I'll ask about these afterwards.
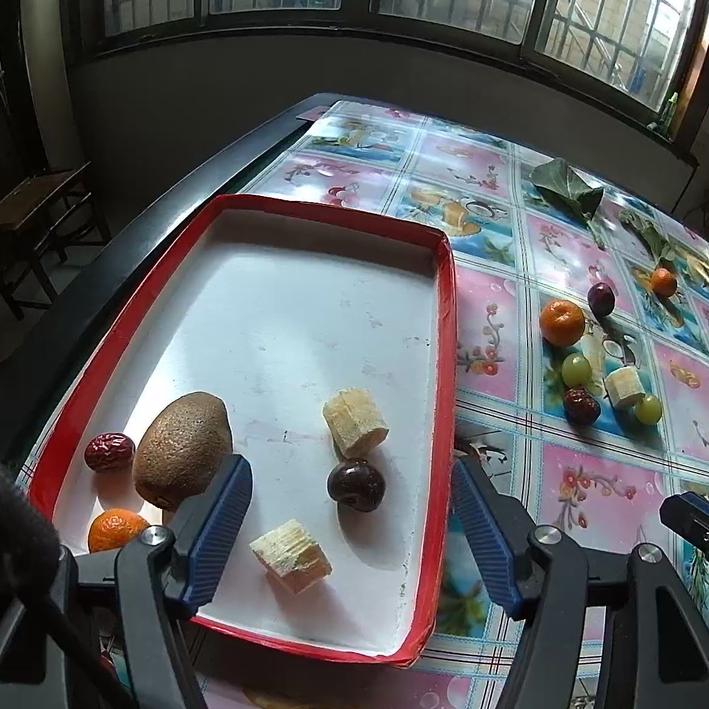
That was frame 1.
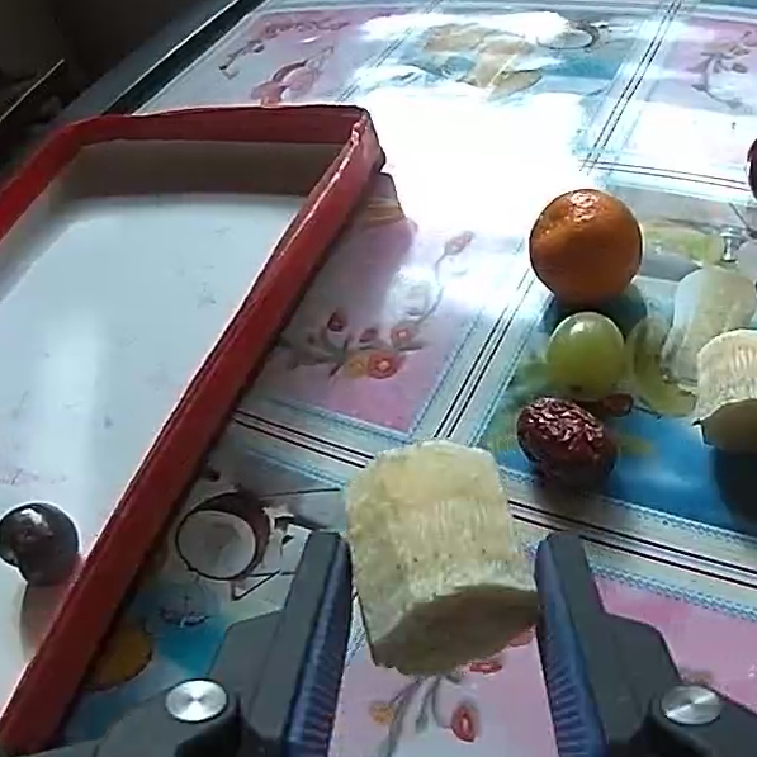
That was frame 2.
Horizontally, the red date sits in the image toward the right.
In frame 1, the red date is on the left.
